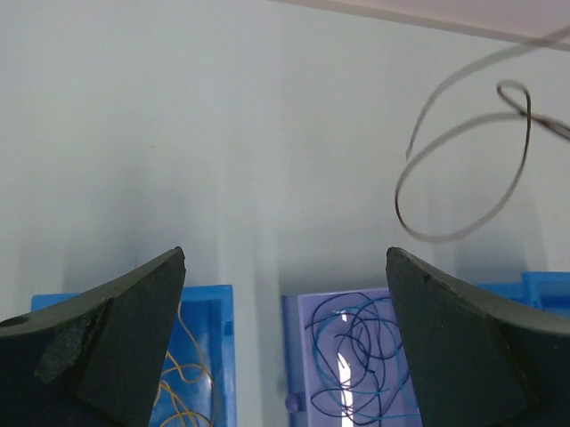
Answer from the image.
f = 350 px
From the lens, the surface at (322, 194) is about 45.9 centimetres away.
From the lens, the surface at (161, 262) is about 12.5 centimetres away.
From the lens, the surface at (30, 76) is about 39.8 centimetres away.
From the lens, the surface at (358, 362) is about 41.9 centimetres away.
